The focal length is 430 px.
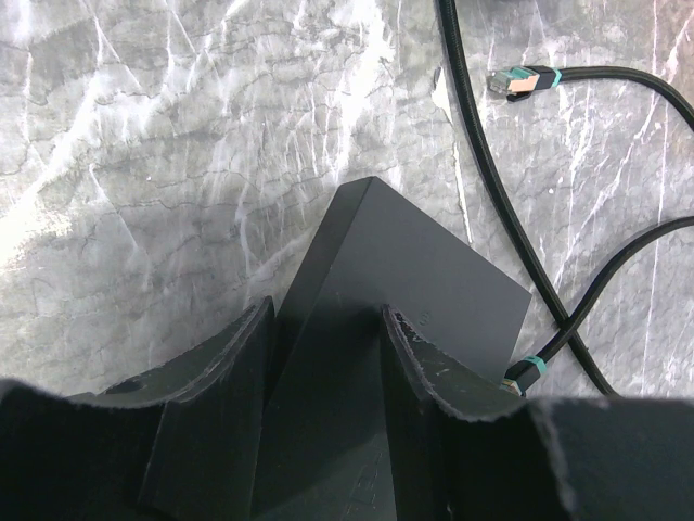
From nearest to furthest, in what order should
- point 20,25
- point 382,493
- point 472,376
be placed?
point 472,376 < point 20,25 < point 382,493

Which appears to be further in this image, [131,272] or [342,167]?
[342,167]

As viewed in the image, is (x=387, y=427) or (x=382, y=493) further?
(x=382, y=493)

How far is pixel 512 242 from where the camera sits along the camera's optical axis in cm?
22.2

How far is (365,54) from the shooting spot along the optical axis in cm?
17.5

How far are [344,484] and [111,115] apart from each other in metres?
0.14

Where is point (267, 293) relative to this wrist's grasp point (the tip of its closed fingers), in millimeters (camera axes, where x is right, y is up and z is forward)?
(-23, 7, 7)

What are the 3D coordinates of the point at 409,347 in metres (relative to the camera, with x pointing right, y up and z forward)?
(0.015, -0.020, 0.102)

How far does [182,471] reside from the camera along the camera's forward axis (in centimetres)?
6.1

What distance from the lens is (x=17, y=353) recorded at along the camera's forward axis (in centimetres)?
12.0

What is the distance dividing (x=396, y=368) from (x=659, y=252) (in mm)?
303

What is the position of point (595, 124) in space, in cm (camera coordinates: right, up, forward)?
(15.4, 8.6, 25.9)

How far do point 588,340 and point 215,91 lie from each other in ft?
0.82

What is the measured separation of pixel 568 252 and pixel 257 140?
19.1 cm

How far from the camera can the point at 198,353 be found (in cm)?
9.7

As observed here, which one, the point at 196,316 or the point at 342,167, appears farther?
the point at 342,167

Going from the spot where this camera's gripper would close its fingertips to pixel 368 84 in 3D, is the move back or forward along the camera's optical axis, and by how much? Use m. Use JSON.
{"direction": "forward", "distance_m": 0.027}

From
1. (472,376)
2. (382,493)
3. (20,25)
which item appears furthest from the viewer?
(382,493)

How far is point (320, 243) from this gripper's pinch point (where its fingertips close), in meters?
0.03

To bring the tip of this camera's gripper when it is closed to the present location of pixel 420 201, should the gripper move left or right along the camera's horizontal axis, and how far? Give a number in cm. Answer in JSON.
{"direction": "right", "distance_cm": 3.9}

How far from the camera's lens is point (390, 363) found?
0.09 metres

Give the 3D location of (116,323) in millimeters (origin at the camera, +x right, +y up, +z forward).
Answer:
(-72, -19, 132)

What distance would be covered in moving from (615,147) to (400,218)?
0.20 m

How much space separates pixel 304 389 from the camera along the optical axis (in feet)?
0.45

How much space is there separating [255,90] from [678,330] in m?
0.35

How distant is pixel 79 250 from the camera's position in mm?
127

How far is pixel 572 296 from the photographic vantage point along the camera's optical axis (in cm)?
25.0
